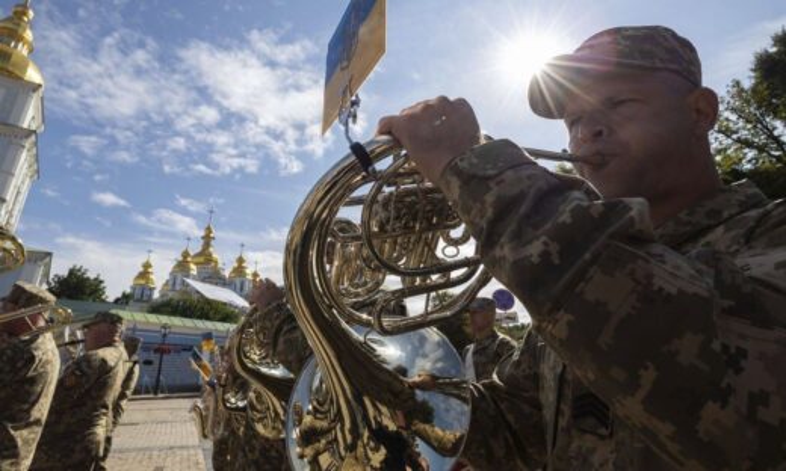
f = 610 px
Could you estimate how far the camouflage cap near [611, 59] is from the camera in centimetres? The camouflage cap near [611, 59] sits about 86.6 centimetres away.
